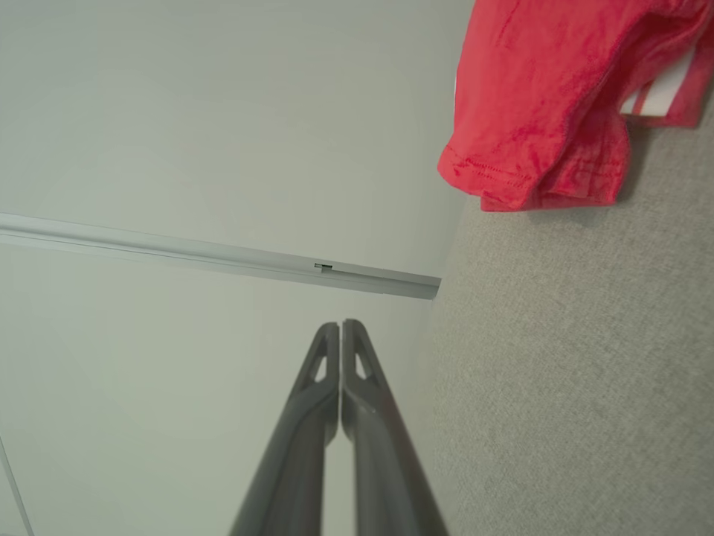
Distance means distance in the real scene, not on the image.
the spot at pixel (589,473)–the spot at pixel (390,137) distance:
0.593 m.
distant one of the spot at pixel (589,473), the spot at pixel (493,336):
The spot at pixel (493,336).
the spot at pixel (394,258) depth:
0.744 m.
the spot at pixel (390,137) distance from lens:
0.662 m.
